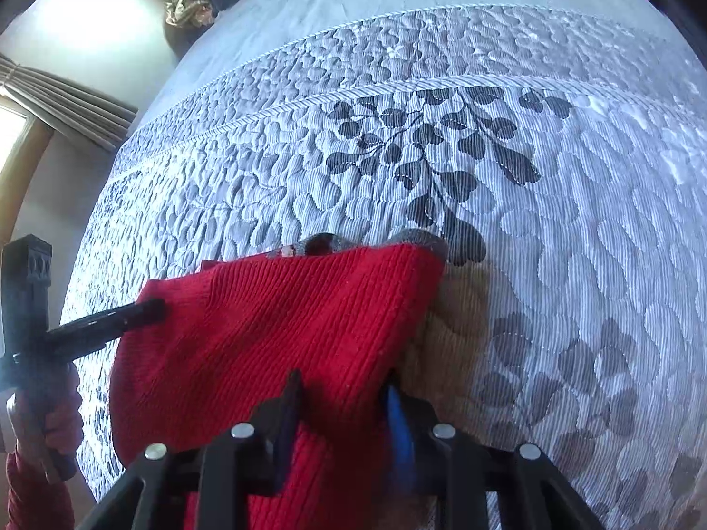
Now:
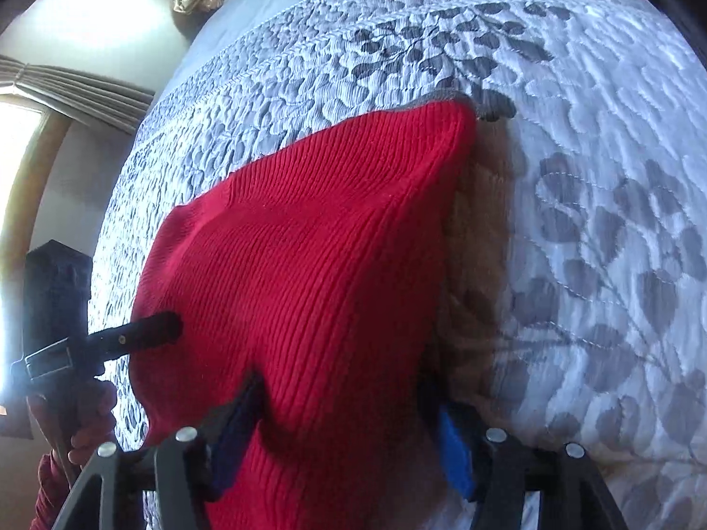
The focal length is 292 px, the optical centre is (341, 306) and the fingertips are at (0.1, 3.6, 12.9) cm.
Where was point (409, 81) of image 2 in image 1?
[382, 190]
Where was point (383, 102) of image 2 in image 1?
[353, 214]
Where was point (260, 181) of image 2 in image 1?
[241, 289]
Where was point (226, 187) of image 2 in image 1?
[206, 283]
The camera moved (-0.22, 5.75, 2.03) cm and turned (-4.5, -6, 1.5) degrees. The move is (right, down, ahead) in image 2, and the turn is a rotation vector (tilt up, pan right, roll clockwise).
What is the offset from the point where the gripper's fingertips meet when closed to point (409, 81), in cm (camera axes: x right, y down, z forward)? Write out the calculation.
Same point in image 1: (382, 190)
Lens distortion: too large to triangulate
Depth by eye: about 14.2 cm
Right of the camera: about 4.4 cm
Down from the camera: about -14.5 cm
From the fingertips = (right, down, depth) - fingertips = (4.4, -14.5, 14.2) - (0.1, 3.6, 12.9) = (4.3, -18.1, 1.3) cm
Would the fingertips close on that exact spot? no
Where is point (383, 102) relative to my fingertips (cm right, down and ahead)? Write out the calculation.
Same point in image 1: (353, 214)
Lens distortion: too large to triangulate
Depth by eye: about 15.1 cm
Right of the camera: about 2.7 cm
Down from the camera: about -13.0 cm
From the fingertips = (right, down, depth) - fingertips = (2.7, -13.0, 15.1) - (0.1, 3.6, 12.9) = (2.6, -16.6, 2.2) cm
Would the fingertips close on that exact spot? no
